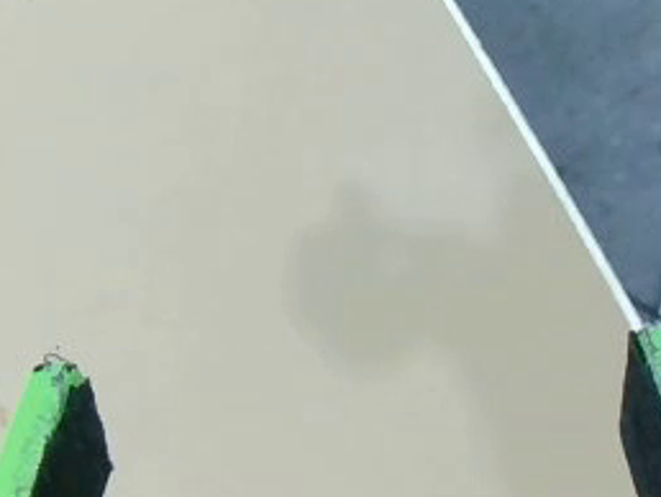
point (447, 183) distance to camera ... 308 mm
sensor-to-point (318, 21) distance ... 316 mm
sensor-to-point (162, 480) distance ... 328 mm
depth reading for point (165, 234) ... 330 mm
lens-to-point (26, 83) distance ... 342 mm
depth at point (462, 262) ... 307 mm
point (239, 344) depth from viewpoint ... 324 mm
